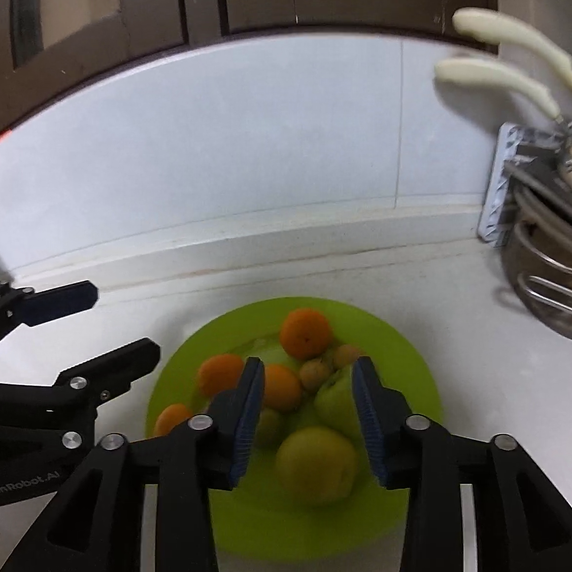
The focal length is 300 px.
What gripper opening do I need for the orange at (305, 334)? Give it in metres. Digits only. 0.039
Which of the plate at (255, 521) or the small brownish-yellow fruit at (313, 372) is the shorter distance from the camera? plate
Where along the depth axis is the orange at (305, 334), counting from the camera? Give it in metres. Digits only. 0.231
